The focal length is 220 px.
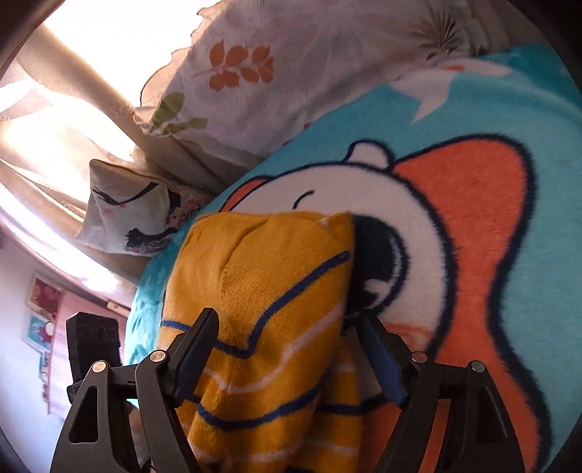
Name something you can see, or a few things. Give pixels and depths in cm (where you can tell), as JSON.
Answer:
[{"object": "smaller printed cushion", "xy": [135, 215], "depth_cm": 37.0}, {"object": "floral pillow", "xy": [291, 66], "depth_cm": 17.6}, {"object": "blanket", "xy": [491, 226]}]

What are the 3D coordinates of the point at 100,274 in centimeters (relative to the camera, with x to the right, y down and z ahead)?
(-105.7, 14.1, 93.1)

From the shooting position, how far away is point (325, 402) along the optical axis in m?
0.09

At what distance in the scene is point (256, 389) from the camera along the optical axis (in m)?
0.10

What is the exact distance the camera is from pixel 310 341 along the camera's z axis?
0.322ft

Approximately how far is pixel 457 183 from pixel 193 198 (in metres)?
0.46

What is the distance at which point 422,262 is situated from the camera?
0.350 feet

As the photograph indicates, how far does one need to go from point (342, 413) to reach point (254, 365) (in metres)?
0.05

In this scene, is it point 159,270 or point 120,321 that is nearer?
point 159,270

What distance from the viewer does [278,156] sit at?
0.949 feet

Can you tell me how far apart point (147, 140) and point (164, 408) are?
1.392 feet

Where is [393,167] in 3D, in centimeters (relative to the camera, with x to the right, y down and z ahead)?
(8.1, -6.3, 14.8)

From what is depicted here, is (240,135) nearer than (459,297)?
No

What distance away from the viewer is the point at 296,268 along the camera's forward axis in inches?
4.75

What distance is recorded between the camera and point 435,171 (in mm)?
119

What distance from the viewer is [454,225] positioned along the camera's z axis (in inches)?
3.90

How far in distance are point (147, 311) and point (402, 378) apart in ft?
1.82
